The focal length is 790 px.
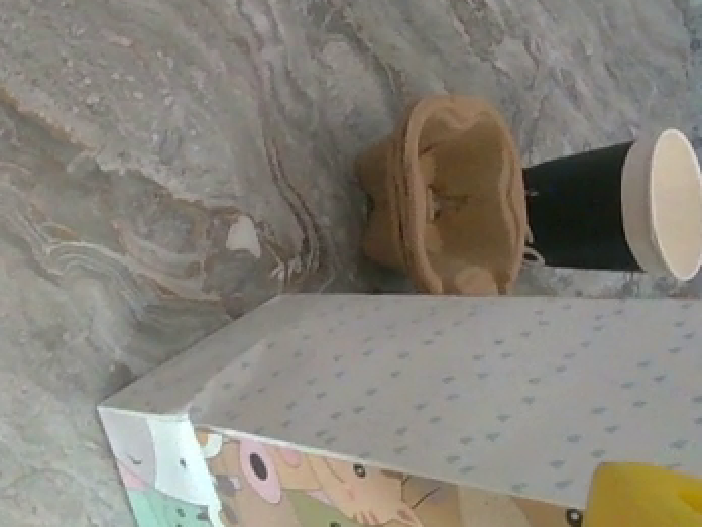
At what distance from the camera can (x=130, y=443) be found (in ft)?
0.967

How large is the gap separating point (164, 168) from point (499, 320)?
152 millimetres

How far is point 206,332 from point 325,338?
7.0 cm

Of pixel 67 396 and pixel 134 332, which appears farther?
pixel 134 332

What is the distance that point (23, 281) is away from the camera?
28.1cm

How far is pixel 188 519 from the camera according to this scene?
0.291m

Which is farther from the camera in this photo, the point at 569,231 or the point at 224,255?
the point at 569,231

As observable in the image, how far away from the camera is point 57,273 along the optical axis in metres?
0.292

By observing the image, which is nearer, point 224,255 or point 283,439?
point 283,439

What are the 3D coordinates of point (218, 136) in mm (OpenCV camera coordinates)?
(-60, -58, 355)

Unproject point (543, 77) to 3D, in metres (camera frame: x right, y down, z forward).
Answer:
(0.142, -0.138, 0.598)

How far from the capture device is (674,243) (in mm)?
471

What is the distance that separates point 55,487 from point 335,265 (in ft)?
0.591

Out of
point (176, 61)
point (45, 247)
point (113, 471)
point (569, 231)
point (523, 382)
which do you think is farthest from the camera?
point (569, 231)

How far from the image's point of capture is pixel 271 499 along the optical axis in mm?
257

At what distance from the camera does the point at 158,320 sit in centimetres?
32.7

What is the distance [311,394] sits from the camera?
0.263 m

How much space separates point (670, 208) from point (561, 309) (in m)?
0.232

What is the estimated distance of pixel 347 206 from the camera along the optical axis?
42.2 centimetres

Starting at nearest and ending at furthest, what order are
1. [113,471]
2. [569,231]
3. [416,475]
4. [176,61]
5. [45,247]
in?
[416,475] → [45,247] → [113,471] → [176,61] → [569,231]

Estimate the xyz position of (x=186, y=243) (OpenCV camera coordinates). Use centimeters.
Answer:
(-7.2, -0.9, 33.9)

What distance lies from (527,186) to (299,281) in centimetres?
18.7

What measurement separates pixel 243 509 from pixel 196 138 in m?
0.161
